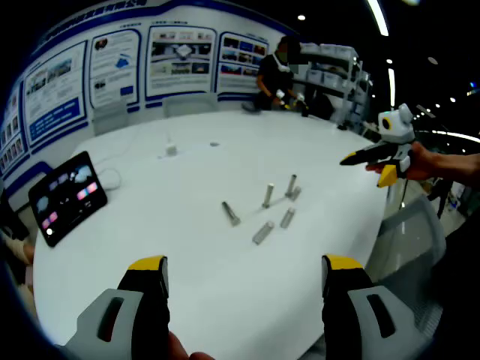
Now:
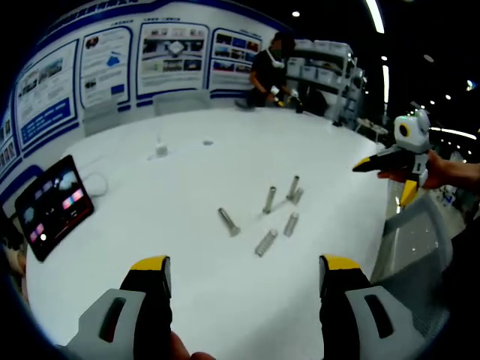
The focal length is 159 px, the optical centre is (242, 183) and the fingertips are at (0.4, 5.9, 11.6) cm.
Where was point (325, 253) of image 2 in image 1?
[327, 252]
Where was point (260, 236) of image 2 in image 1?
[258, 227]
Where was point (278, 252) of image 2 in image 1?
[275, 242]
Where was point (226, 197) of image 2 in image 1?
[228, 193]
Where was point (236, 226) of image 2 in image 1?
[237, 217]
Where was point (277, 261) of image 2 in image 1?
[273, 250]
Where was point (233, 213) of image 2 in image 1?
[234, 206]
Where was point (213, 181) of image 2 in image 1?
[217, 179]
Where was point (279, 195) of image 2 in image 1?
[277, 192]
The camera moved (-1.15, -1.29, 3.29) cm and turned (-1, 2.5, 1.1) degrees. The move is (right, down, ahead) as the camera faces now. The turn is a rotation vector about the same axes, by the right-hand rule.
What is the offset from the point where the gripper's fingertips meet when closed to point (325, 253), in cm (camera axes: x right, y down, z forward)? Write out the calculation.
In image 1: (327, 252)
Lens distortion: too large to triangulate
Depth by eye ≈ 23.6 cm
Right of the camera ≈ 14.6 cm
Down from the camera ≈ 12.3 cm
Offset = (right, down, depth) − fingertips = (14.6, 12.3, 23.6) − (0.4, 5.9, 11.6) = (14.2, 6.4, 12.0) cm
Between the fingers? no
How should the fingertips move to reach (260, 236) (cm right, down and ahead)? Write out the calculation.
In image 1: (258, 227)
Lens distortion: too large to triangulate
Depth by eye ≈ 25.8 cm
Right of the camera ≈ 3.1 cm
Down from the camera ≈ 8.9 cm
Offset = (right, down, depth) − fingertips = (3.1, 8.9, 25.8) − (0.4, 5.9, 11.6) = (2.7, 3.0, 14.2) cm
Between the fingers? no
